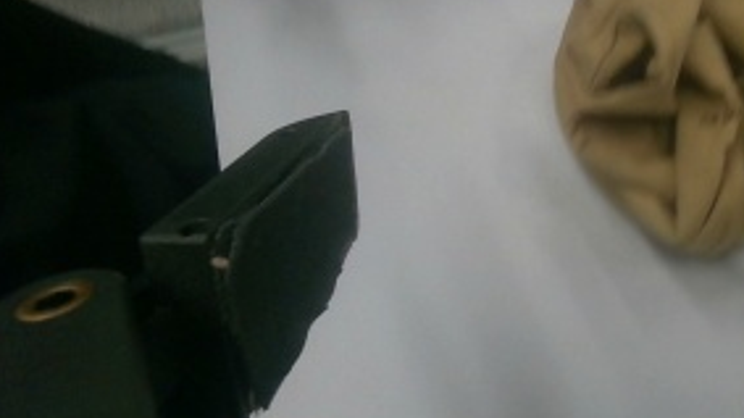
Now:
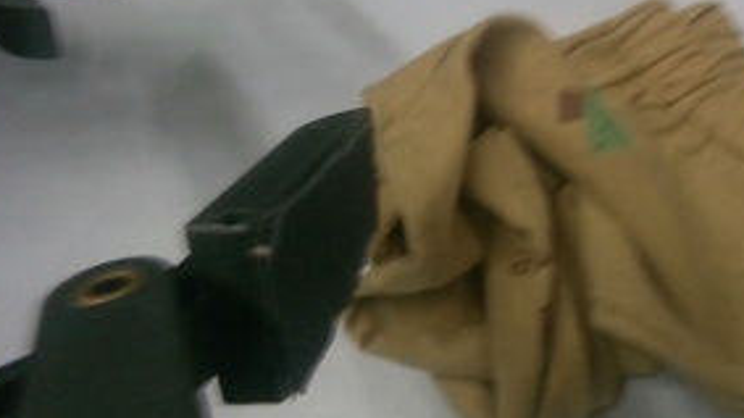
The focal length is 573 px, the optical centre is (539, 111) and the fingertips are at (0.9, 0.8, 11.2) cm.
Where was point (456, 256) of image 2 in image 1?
[666, 100]
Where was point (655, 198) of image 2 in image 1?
out of view
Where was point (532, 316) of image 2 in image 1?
[719, 151]
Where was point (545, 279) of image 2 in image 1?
[733, 127]
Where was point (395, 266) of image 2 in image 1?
[628, 90]
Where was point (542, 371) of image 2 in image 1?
[717, 194]
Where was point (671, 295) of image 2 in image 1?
out of view
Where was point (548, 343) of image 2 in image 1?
[724, 173]
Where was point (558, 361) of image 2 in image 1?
[729, 189]
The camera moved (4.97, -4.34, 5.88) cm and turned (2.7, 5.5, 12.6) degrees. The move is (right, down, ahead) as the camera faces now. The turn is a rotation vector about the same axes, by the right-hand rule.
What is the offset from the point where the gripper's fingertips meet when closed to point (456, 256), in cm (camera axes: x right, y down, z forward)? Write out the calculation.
Same point in image 1: (666, 100)
Lens distortion: small
Corrected for the turn = (666, 100) rotated by (-2.7, -5.5, -12.6) degrees = (607, 106)
Shift in x = 607 - 456 = 151 px
Pixels from centre = 607 - 539 = 68 px
Depth = (focal length * move right - pixels from centre * move ahead) / shift = (573 * 4.97 - 68 * 5.88) / 151 = (2847.81 - 399.84) / 151 = 2447.97 / 151 = 16.2 cm
Right of the camera = (x - centre x) * depth / focal length = (456 - 539) * 16.2 / 573 = -2.3 cm
Down from the camera = (y - centre y) * depth / focal length = (256 - 111) * 16.2 / 573 = 4.1 cm
Offset = (right, down, depth) - fingertips = (-2.3, 4.1, 16.2) - (0.9, 0.8, 11.2) = (-3.2, 3.3, 5.0) cm
Between the fingers? no
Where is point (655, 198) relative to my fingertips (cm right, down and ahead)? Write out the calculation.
Same point in image 1: out of view, so can't triangulate
Depth by eye ~ 17.0 cm
Right of the camera = (x - centre x) * depth / focal length = (655 - 539) * 17.0 / 573 = 3.4 cm
Down from the camera = (y - centre y) * depth / focal length = (198 - 111) * 17.0 / 573 = 2.6 cm
Offset = (right, down, depth) - fingertips = (3.4, 2.6, 17.0) - (0.9, 0.8, 11.2) = (2.5, 1.8, 5.8) cm
Between the fingers? no
